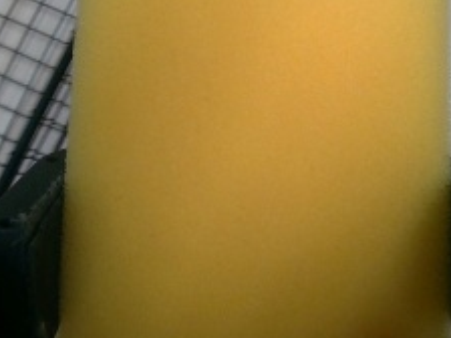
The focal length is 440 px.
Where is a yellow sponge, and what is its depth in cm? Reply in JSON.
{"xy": [256, 244], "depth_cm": 7.3}
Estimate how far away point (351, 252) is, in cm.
7.4
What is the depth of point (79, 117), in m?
0.07
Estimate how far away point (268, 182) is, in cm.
7.4
